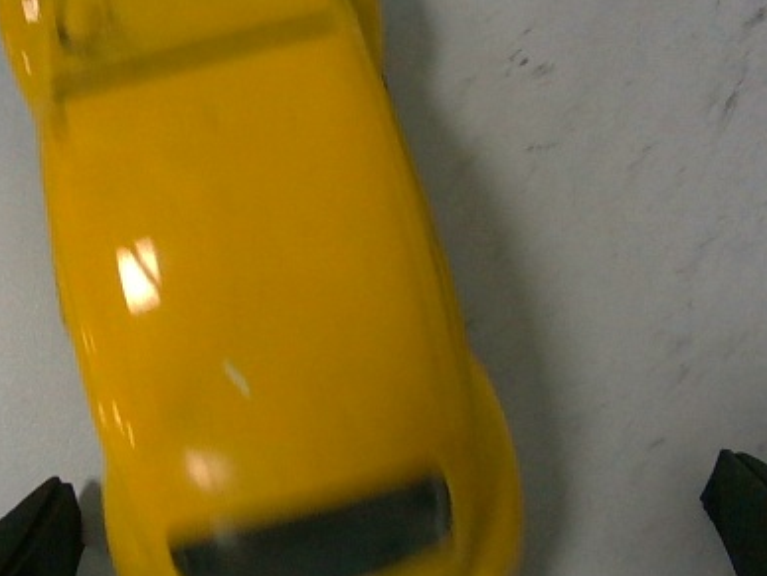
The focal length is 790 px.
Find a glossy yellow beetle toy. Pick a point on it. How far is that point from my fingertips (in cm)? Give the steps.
Where the fingertips would meet: at (359, 487), depth ≈ 10.0 cm
Glossy yellow beetle toy: at (311, 487), depth ≈ 7.5 cm
Ahead = object depth - fingertip depth = 7.5 - 10.0 = -2.5 cm
Right of the fingertips ≈ -0.7 cm
Down from the fingertips ≈ -0.6 cm
Straight-line distance = sqrt(ahead^2 + right^2 + down^2) = sqrt((-2.5)^2 + (-0.7)^2 + (-0.6)^2) = 2.7 cm
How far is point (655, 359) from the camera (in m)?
0.111
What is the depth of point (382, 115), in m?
0.085
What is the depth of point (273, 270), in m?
0.078
